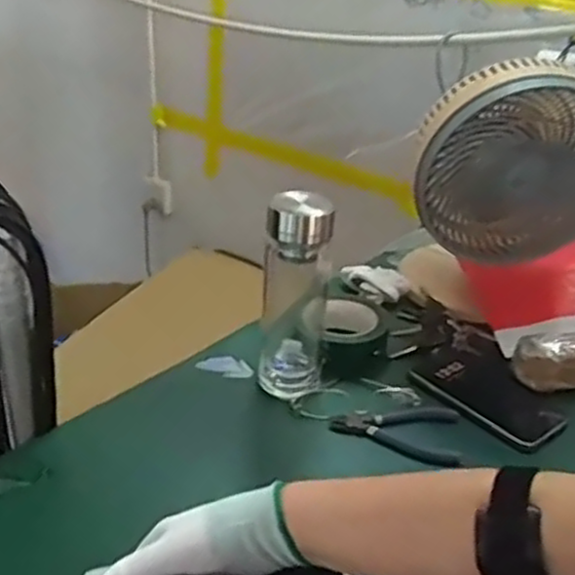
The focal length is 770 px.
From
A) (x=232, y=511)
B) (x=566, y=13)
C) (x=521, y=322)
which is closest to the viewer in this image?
(x=232, y=511)

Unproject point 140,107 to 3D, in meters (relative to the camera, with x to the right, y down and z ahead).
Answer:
(-0.336, -0.412, 1.767)

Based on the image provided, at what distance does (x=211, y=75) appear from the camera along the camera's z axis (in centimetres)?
163.9

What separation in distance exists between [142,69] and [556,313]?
1.131m

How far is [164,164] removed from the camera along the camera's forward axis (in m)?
1.798

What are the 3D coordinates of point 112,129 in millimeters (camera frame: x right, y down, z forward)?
(-423, -383, 1866)

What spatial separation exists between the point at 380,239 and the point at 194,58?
0.548 m

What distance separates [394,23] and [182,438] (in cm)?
92.5

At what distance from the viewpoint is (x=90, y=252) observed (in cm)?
212.3

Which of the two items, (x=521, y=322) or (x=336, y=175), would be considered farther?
(x=336, y=175)

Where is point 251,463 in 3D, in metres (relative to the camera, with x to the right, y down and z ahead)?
(-0.034, 0.171, 0.749)

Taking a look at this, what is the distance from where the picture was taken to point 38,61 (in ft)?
6.261

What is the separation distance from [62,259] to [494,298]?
1.525 m

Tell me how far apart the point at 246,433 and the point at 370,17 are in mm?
902

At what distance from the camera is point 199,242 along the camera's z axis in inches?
72.35

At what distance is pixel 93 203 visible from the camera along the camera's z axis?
2032 millimetres

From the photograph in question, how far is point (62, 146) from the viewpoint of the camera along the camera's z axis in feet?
6.556

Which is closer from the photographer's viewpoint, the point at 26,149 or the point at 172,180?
the point at 172,180

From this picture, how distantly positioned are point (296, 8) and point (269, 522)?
1.218 meters

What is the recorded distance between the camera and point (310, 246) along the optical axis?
71.7 centimetres

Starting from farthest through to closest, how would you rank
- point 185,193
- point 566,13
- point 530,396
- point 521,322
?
point 185,193
point 566,13
point 521,322
point 530,396

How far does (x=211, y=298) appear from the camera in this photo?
1522 millimetres

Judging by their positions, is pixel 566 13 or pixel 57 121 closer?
pixel 566 13
